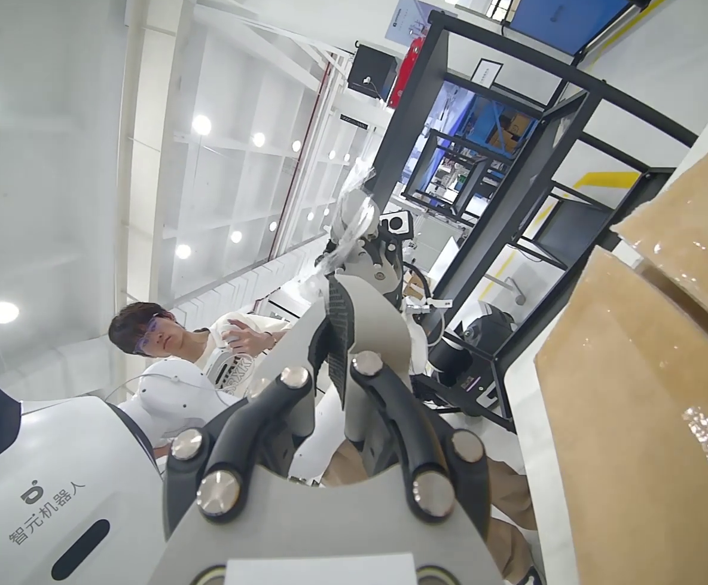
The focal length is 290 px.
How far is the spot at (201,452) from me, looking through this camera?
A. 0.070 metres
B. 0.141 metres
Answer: A
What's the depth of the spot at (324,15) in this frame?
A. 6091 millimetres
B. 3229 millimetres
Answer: B
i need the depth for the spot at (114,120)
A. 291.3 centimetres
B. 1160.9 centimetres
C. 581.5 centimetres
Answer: A
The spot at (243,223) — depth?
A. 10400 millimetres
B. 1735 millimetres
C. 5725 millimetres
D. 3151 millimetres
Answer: C
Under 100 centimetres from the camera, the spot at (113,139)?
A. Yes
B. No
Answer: B
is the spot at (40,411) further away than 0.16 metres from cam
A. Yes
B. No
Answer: A
